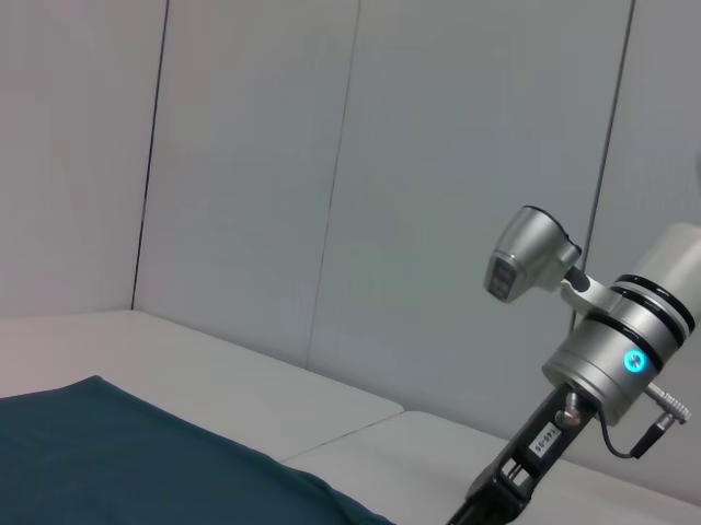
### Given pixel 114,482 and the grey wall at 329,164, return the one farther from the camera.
the grey wall at 329,164

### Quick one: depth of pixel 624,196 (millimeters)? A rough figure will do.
785 millimetres

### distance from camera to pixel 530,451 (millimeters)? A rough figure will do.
461 millimetres

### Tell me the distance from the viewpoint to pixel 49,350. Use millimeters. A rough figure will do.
879 millimetres

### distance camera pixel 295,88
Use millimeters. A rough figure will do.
1010 millimetres

